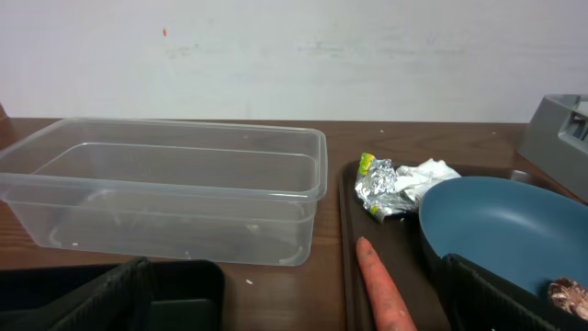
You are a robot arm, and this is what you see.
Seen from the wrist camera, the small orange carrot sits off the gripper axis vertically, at 13.5 centimeters down.
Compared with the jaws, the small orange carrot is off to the right.
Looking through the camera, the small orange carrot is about 22.9 centimeters away.
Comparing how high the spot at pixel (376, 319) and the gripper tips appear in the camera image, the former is lower.
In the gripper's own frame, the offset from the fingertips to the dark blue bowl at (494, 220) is 23.7 centimeters right, 14.1 centimeters down and 21.8 centimeters forward.
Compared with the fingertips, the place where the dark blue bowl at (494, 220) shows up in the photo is higher.
